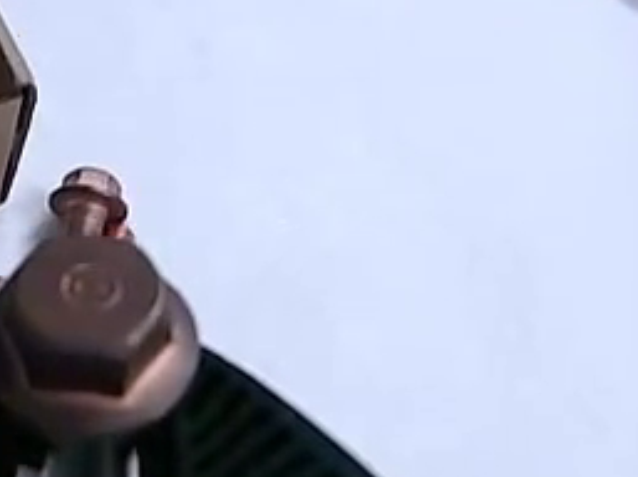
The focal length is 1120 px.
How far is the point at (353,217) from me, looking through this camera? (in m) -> 0.325
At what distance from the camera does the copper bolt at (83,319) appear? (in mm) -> 109
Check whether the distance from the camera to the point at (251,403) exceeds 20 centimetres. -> No
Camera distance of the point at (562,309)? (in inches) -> 13.2
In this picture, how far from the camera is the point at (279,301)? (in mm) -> 301
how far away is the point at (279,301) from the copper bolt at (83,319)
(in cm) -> 19.2
